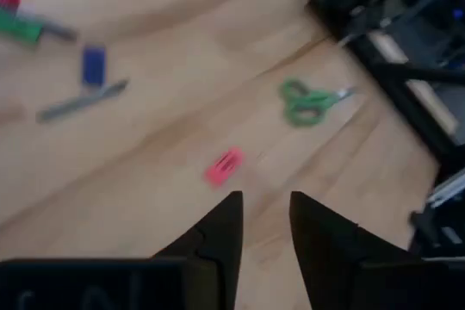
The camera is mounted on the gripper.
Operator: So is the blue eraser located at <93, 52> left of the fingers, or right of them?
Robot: left
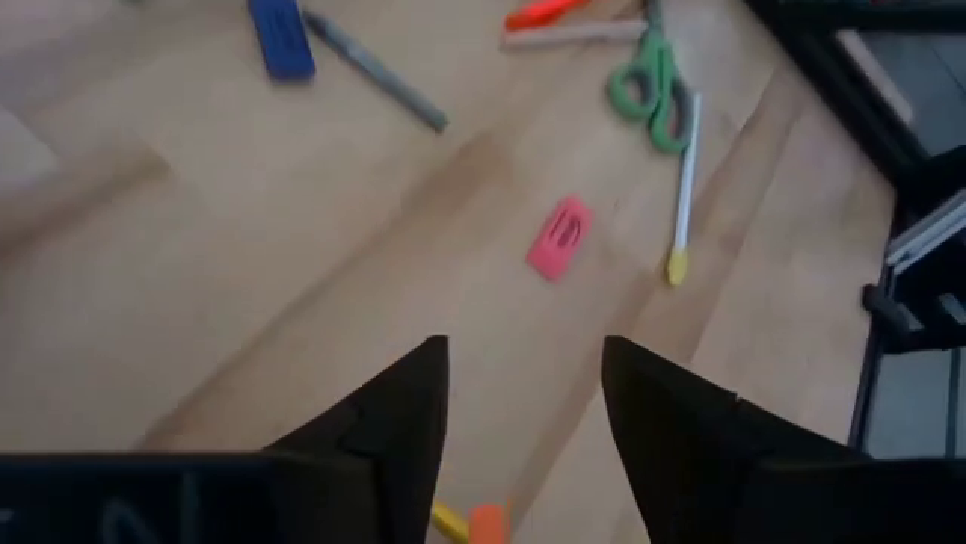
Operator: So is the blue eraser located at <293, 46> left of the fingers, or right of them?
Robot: left
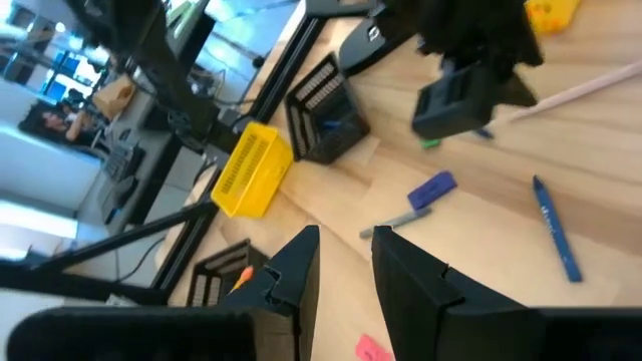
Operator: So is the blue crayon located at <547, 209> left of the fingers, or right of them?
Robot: right
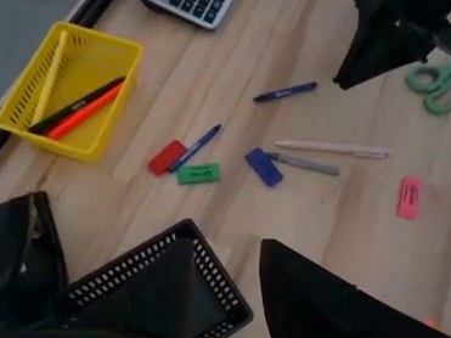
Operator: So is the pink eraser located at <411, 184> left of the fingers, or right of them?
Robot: right
